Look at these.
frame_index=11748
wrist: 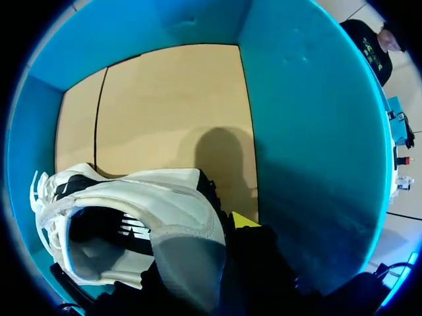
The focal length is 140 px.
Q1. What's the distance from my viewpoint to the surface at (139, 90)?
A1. 137 millimeters

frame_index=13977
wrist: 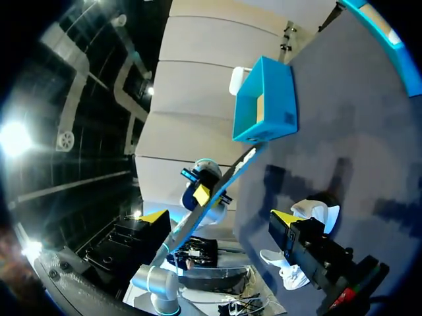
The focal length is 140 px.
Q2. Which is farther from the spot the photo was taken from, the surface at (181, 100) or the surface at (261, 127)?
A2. the surface at (181, 100)

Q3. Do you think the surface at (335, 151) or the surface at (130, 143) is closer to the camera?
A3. the surface at (335, 151)

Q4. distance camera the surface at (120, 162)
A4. 4384 millimeters

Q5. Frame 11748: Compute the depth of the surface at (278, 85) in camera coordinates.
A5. 89 millimeters

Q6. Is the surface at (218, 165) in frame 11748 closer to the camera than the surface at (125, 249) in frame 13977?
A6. no

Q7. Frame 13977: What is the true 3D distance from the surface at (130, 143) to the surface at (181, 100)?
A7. 4483 millimeters

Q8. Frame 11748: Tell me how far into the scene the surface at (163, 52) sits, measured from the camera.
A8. 138 millimeters

